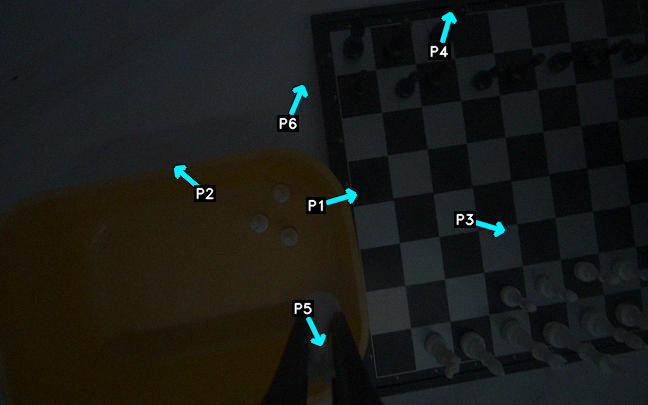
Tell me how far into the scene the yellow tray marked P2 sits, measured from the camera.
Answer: 0.150m
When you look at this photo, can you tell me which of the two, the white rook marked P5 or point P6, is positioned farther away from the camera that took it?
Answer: point P6
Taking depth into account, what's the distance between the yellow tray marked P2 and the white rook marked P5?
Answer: 0.135m
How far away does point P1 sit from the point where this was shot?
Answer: 0.200m
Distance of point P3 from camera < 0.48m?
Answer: yes
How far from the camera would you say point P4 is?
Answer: 0.185m
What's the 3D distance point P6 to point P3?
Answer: 0.220m
